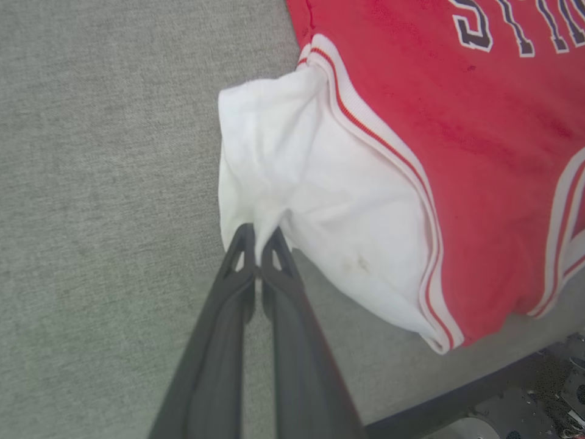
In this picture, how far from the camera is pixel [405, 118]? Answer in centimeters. 15.8 centimeters.
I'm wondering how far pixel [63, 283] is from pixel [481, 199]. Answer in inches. 8.1 inches.
